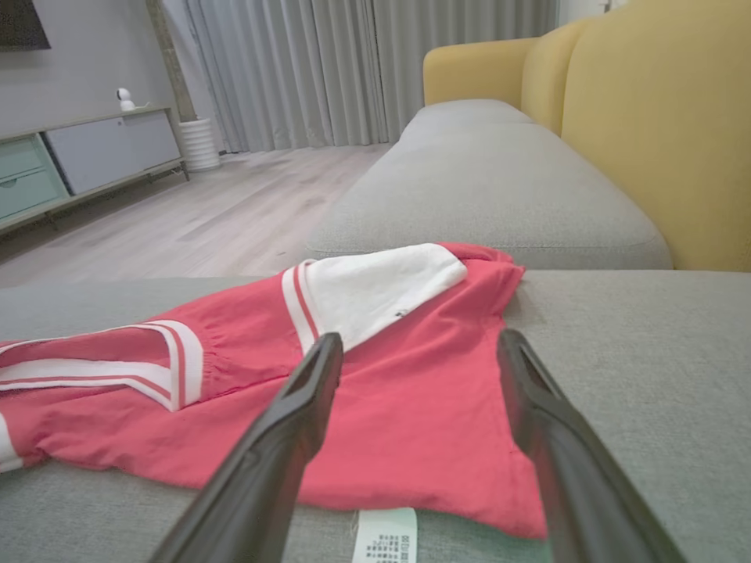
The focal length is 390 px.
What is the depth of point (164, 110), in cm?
250.5
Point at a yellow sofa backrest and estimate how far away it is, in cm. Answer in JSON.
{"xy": [738, 98], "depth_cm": 43.5}
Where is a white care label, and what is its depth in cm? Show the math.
Location: (387, 526)
Opposite edges: (357, 535), (416, 535)
Size in the image = 416 − 357 = 59 px
Actual size ≈ 2.5 cm
Distance = focal length × actual size / size in the image = 390 × 2.5 / 59 = 16.5 cm
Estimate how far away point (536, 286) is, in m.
0.342
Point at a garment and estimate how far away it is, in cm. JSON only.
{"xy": [137, 397], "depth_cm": 22.7}
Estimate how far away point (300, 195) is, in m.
2.138
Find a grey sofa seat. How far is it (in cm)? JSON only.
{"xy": [735, 374], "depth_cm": 22.7}
